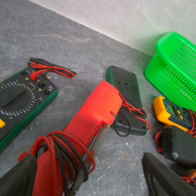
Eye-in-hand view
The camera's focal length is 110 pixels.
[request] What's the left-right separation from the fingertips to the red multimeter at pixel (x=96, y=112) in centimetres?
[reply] 1.0 cm to the right
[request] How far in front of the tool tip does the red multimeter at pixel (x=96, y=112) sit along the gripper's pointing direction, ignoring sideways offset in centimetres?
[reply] 7.1 cm
